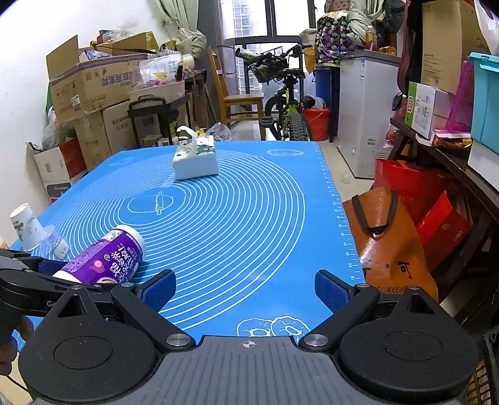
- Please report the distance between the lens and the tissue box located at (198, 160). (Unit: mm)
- about 453 mm
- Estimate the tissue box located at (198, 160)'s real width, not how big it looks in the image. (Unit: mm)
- about 87 mm
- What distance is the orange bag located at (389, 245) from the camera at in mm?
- about 542 mm
